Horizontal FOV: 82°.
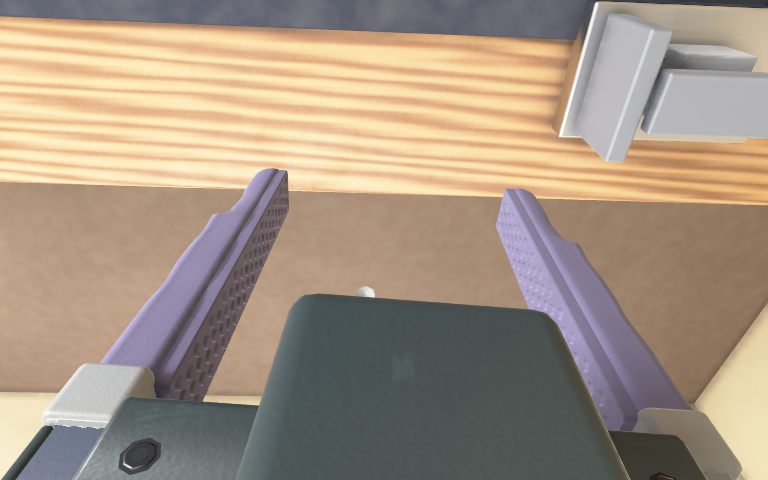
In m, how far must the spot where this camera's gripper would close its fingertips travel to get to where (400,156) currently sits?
0.390

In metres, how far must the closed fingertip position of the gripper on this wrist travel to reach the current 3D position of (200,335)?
0.095

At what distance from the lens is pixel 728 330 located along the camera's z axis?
1766 mm

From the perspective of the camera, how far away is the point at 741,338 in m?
1.793

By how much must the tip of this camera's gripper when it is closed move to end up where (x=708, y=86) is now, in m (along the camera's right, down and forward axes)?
(0.276, -0.117, 0.212)

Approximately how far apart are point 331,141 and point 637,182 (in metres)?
0.398

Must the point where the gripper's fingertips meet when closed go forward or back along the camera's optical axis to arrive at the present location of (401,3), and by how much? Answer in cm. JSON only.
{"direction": "forward", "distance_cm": 27.7}

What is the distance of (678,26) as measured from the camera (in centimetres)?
43.8

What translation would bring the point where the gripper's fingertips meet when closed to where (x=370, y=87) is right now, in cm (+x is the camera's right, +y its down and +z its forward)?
(-1.9, -15.7, 33.1)

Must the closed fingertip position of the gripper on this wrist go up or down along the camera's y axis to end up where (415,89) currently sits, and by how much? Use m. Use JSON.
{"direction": "up", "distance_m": 0.156}

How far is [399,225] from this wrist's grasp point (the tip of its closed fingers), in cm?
129.9

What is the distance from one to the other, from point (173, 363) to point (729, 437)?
243.8cm

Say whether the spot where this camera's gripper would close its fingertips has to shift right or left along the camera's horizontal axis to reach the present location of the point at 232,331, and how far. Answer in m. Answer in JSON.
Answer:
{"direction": "left", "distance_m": 0.042}

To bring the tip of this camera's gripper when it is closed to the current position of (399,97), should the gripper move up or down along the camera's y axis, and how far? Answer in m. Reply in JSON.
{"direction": "up", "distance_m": 0.148}

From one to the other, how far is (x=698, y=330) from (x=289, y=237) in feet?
5.408

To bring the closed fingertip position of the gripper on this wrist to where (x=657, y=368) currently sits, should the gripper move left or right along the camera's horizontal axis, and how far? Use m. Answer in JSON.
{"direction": "right", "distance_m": 0.051}

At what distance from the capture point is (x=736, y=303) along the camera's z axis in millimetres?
1681

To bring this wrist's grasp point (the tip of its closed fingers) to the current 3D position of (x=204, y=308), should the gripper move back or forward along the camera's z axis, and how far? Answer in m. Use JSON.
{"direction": "back", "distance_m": 0.073}

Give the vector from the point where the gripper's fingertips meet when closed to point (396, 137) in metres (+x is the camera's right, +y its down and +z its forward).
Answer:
(0.011, -0.109, 0.366)

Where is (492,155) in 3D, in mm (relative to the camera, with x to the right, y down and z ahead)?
(135, -105, 548)
